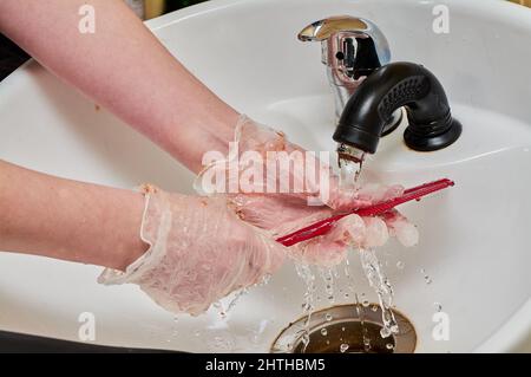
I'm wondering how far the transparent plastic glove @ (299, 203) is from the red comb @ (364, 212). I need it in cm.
7 cm
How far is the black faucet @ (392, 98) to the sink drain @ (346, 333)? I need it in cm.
23 cm
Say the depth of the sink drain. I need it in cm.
131 cm
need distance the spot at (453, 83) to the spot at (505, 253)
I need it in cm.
21 cm
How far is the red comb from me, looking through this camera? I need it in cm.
125 cm
